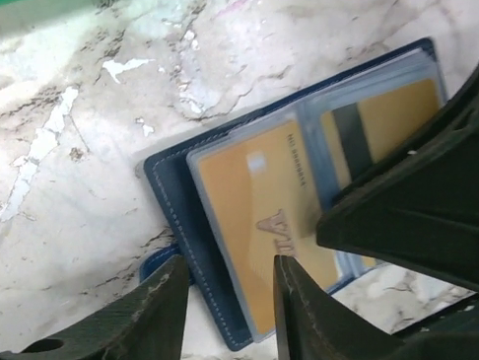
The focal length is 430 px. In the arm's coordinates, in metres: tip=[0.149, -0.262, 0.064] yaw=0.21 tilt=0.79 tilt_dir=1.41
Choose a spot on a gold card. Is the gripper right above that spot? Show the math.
Gold card: pixel (256, 174)
Going straight down, the gripper lands at: (199, 238)
Gap right in the image ~ 0.024 m
Gap up in the image ~ 0.029 m
Image right, in the arm's axes = (cos(yaw), sin(yaw)) = (cos(0.21), sin(0.21)) = (0.978, 0.208)
Image up, in the arm's axes = (-sin(yaw), cos(yaw)) = (-0.208, 0.978)
Move = gap right * image right + gap up * image up = 0.024 * (0.978, 0.208) + 0.029 * (-0.208, 0.978) = (0.017, 0.033) m
New position = tip + move = (0.149, -0.262) + (0.017, 0.033) = (0.166, -0.229) m
Distance to move = sqrt(0.017**2 + 0.033**2) = 0.037 m
Lined up (within 0.02 m)? 0.037 >= 0.02, so no
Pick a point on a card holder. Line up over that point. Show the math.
Card holder: pixel (167, 166)
Going straight down, the gripper lands at: (199, 238)
Gap right in the image ~ -0.013 m
Gap up in the image ~ 0.032 m
Image right, in the arm's axes = (cos(yaw), sin(yaw)) = (cos(0.21), sin(0.21)) = (0.978, 0.208)
Image up, in the arm's axes = (-sin(yaw), cos(yaw)) = (-0.208, 0.978)
Move = gap right * image right + gap up * image up = -0.013 * (0.978, 0.208) + 0.032 * (-0.208, 0.978) = (-0.019, 0.029) m
New position = tip + move = (0.149, -0.262) + (-0.019, 0.029) = (0.130, -0.233) m
Distance to move = sqrt((-0.019)**2 + 0.029**2) = 0.035 m
Lined up before the move (within 0.02 m)? 0.035 >= 0.02, so no
